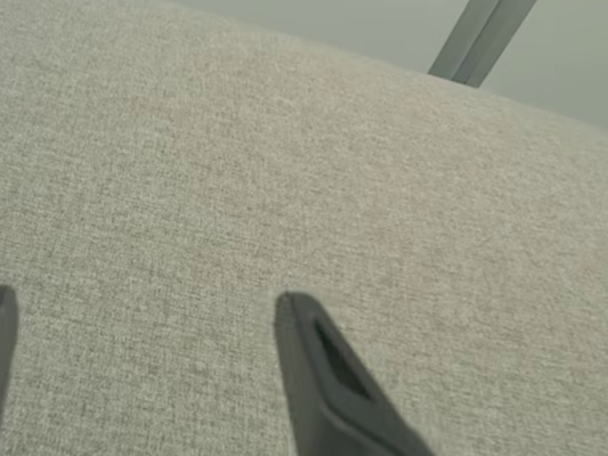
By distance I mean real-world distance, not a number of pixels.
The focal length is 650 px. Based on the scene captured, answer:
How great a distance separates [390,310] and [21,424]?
13.2 cm

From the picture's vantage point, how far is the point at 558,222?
12.82 inches

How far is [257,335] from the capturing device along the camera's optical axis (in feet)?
0.66

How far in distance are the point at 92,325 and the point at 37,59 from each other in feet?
0.48

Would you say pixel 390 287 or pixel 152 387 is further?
pixel 390 287

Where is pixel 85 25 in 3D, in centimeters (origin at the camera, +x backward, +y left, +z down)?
(-30.9, 10.5, -10.0)

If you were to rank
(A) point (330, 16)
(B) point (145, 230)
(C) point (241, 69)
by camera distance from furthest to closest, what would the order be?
1. (A) point (330, 16)
2. (C) point (241, 69)
3. (B) point (145, 230)

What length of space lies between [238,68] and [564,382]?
0.654 ft

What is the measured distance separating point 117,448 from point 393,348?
10.1cm

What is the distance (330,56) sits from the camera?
15.70 inches

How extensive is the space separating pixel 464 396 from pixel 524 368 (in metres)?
0.03

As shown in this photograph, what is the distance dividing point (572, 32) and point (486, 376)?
1.860 feet

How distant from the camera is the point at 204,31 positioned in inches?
14.12

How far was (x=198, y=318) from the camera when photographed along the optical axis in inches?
7.77

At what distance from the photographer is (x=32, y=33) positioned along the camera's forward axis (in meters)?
0.28

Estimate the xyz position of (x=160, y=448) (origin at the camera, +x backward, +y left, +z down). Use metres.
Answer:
(-0.161, 0.036, 0.057)

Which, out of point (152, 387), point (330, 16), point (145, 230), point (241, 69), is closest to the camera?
point (152, 387)

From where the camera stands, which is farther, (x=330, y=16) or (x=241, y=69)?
(x=330, y=16)

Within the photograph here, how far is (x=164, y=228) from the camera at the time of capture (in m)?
0.22

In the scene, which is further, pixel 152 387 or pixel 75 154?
pixel 75 154

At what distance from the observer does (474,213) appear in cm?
30.3

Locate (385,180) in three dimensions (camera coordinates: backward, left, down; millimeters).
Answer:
(-296, -32, -20)

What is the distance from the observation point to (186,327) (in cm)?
19.2
